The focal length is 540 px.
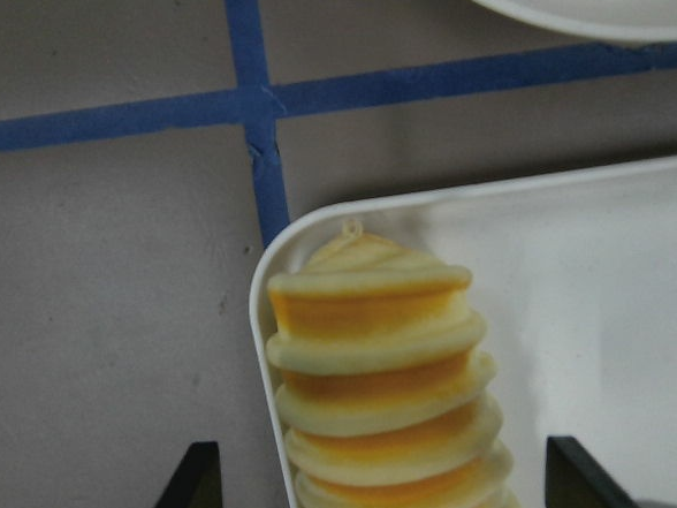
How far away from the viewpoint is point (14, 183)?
0.179 m

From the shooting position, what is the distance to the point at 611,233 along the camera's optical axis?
16.3 centimetres

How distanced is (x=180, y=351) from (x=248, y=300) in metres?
0.032

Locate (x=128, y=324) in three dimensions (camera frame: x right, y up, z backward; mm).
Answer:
(-74, -25, -188)

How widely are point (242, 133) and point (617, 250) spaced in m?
0.122

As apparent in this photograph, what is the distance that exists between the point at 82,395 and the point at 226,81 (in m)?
0.126

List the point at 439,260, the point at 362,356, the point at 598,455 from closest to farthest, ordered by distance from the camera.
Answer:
the point at 362,356
the point at 439,260
the point at 598,455

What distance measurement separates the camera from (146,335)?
0.189 metres

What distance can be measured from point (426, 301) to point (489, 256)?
1.56 inches

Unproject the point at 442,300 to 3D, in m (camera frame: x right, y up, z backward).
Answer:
(0.027, -0.012, -0.141)

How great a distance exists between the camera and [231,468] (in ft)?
0.656

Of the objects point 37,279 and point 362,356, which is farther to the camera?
point 37,279

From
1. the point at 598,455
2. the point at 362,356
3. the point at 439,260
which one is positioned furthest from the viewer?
the point at 598,455

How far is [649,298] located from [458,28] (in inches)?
4.01

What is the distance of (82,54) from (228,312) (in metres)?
0.094

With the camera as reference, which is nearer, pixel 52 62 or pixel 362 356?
pixel 362 356

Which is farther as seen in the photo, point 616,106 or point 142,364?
point 142,364

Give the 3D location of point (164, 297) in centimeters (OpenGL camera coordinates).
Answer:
(-6.0, -1.5, -18.5)

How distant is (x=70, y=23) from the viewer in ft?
0.539

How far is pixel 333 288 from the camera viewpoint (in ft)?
0.456

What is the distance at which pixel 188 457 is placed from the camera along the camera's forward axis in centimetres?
13.4

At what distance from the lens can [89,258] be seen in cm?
18.3

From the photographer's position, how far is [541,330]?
0.173m
